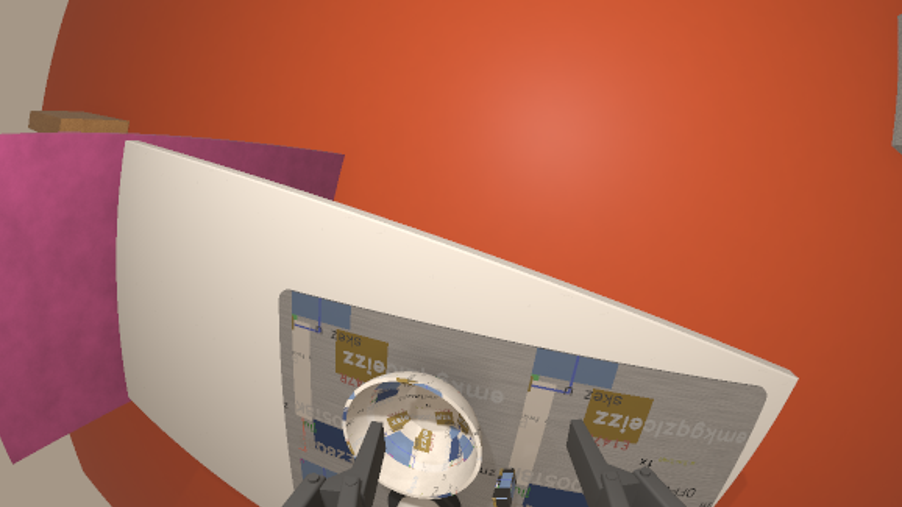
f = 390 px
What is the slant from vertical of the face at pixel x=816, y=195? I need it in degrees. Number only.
90
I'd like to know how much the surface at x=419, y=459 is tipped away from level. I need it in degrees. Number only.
59
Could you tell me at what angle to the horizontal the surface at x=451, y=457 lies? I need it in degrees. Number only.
59
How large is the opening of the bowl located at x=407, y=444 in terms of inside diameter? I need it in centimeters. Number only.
13
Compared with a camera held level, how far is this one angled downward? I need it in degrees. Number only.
72
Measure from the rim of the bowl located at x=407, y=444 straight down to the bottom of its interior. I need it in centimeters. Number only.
7
